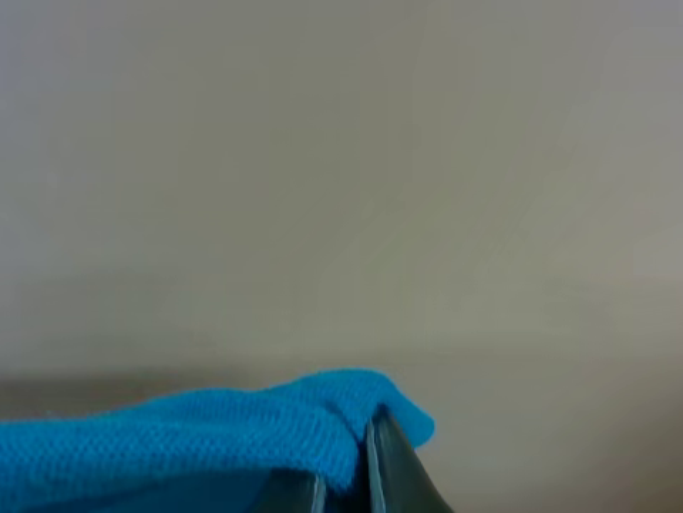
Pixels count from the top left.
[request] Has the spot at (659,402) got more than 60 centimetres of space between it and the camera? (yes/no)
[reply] No
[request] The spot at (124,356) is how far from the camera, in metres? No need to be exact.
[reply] About 0.32 metres
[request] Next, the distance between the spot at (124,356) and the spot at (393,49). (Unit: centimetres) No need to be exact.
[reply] About 26 centimetres
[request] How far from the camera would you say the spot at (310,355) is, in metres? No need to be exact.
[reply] About 0.32 metres
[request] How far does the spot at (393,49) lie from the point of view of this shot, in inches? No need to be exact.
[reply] About 7 inches
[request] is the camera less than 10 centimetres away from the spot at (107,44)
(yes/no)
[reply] No
